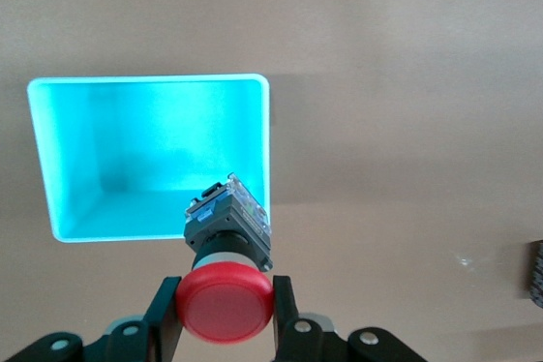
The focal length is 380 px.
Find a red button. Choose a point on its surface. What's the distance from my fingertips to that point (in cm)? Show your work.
Where the fingertips would meet: at (227, 298), depth ≈ 16.4 cm
Red button: at (225, 299), depth ≈ 13.7 cm
Ahead = object depth − fingertip depth = 13.7 − 16.4 = -2.7 cm
Right of the fingertips ≈ 0.1 cm
Down from the fingertips ≈ -1.0 cm
Total distance = √(ahead² + right² + down²) = √((-2.7)² + 0.1² + (-1.0)²) = 2.9 cm
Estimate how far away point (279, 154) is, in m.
0.313
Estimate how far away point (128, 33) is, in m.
0.280
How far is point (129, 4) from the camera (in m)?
0.275
